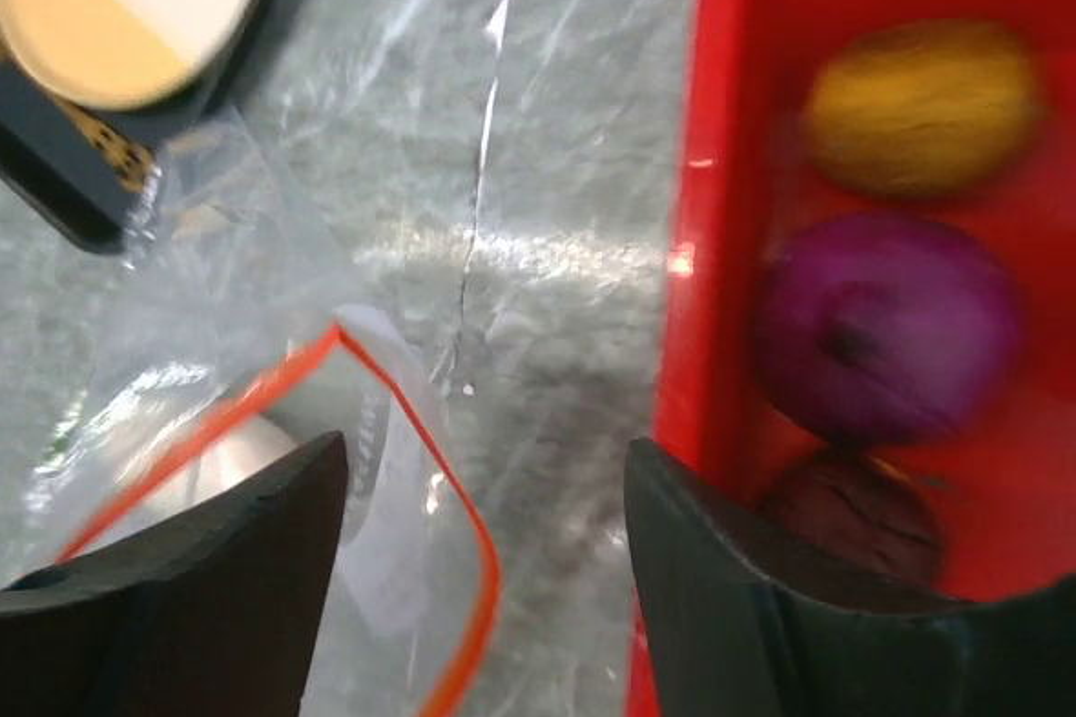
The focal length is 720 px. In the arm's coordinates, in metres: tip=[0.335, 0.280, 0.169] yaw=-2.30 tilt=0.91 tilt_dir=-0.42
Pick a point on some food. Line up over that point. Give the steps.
Food: at (923, 108)
Going straight down, the gripper lands at: (636, 402)
Offset right in the picture ≈ 0.097 m
Offset up in the picture ≈ 0.095 m
Picture right, in the arm's axes = (cos(yaw), sin(yaw)) = (cos(-2.30), sin(-2.30)) = (-0.666, -0.746)
Picture up, in the arm's axes = (-sin(yaw), cos(yaw)) = (0.746, -0.666)
Move = offset right × picture right + offset up × picture up = 0.097 × (-0.666, -0.746) + 0.095 × (0.746, -0.666) = (0.006, -0.136) m
Goal = tip + move = (0.335, 0.280) + (0.006, -0.136) = (0.341, 0.144) m
Distance to move = √(0.006² + (-0.136)²) = 0.136 m
Lined up already (within 0.02 m)? 0.136 ≥ 0.02, so no
